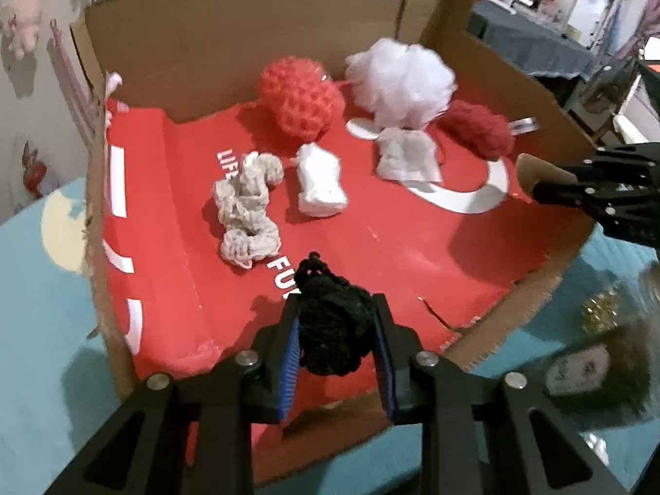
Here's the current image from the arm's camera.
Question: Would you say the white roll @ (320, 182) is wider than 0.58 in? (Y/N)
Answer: Y

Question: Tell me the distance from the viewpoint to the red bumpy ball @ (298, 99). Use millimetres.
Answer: 186 mm or so.

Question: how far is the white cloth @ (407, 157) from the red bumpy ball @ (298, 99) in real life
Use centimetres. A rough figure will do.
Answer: Estimated: 9 cm.

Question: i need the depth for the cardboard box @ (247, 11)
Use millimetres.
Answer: Depth: 178 mm.

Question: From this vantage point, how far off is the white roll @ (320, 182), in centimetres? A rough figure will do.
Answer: Roughly 18 cm.

